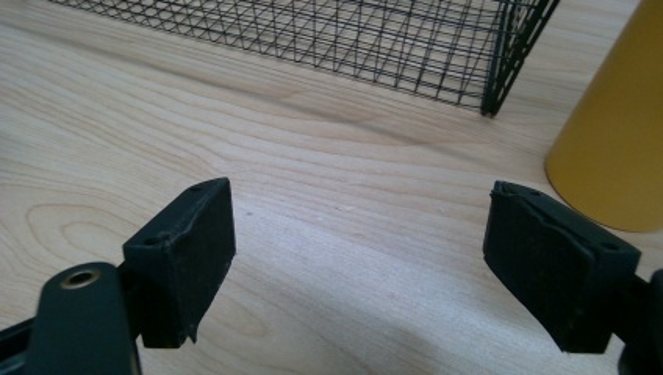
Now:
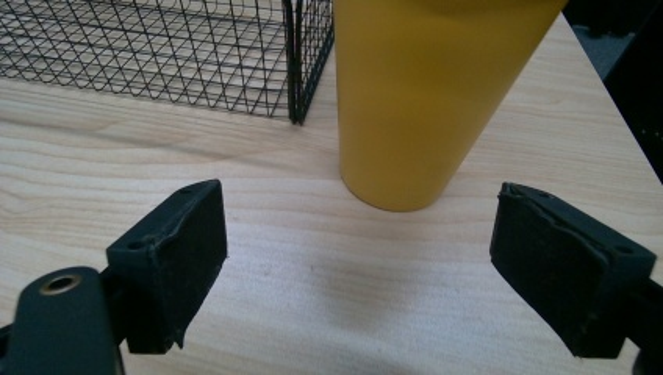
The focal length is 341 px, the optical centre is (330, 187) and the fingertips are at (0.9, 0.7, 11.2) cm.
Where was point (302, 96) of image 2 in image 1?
[497, 88]
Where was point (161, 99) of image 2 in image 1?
[339, 72]
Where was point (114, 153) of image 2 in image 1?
[304, 124]
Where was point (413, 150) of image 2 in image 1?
out of view
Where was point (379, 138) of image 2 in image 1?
out of view
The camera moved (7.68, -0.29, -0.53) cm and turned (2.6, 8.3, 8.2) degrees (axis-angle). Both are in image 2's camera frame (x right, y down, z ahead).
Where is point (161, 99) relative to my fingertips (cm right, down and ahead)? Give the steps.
In image 1: (339, 72)
Lens distortion: small
Corrected for the turn = (339, 72) rotated by (-2.6, -8.3, -8.2) degrees = (274, 91)
Disparity in x = 274 − 161 = 113 px
Pixels from centre = 274 − 330 = -56 px
Depth = (focal length × move right − pixels from centre × move ahead) ÷ disparity = (341 × 7.68 − (-56) × (-0.53)) ÷ 113 = (2618.88 − 29.68) ÷ 113 = 2589.2 ÷ 113 = 22.9 cm
Right of the camera = (x − centre x) × depth ÷ focal length = (161 − 330) × 22.9 ÷ 341 = -11.3 cm
Down from the camera = (y − centre y) × depth ÷ focal length = (99 − 187) × 22.9 ÷ 341 = -5.9 cm
Offset = (right, down, depth) − fingertips = (-11.3, -5.9, 22.9) − (0.9, 0.7, 11.2) = (-12.2, -6.6, 11.7) cm
Between the fingers? no
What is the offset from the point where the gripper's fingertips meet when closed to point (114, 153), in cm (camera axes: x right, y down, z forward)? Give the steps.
In image 1: (304, 124)
Lens distortion: small
Corrected for the turn = (304, 124) rotated by (-2.6, -8.3, -8.2) degrees = (246, 147)
Disparity in x = 246 − 114 = 132 px
Pixels from centre = 246 − 330 = -84 px
Depth = (focal length × move right − pixels from centre × move ahead) ÷ disparity = (341 × 7.68 − (-84) × (-0.53)) ÷ 132 = (2618.88 − 44.52) ÷ 132 = 2574.36 ÷ 132 = 19.5 cm
Right of the camera ≈ -12.5 cm
Down from the camera ≈ -1.9 cm
Offset = (right, down, depth) − fingertips = (-12.5, -1.9, 19.5) − (0.9, 0.7, 11.2) = (-13.4, -2.6, 8.3) cm
Between the fingers? no
